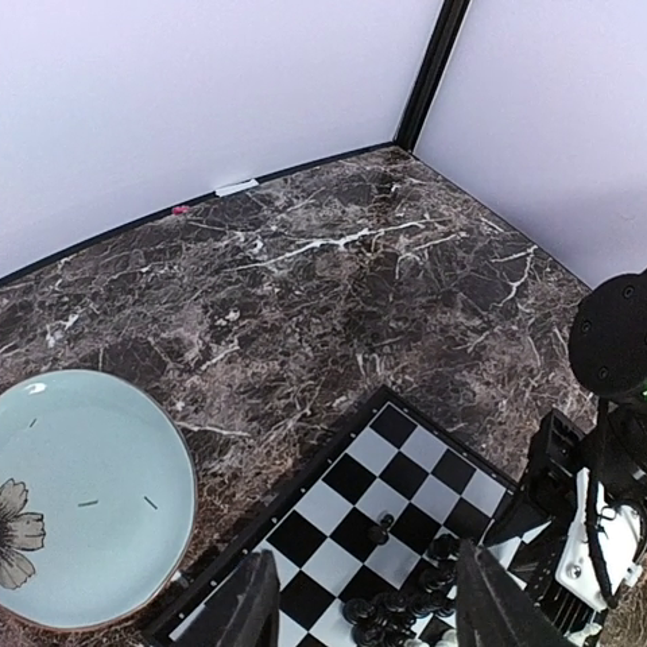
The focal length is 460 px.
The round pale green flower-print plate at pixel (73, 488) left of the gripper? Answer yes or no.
yes
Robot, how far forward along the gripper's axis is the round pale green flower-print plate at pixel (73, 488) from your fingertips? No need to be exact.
Approx. 14 centimeters.
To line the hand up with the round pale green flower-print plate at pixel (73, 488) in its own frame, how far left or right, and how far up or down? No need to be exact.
21 centimeters left and 13 centimeters down.
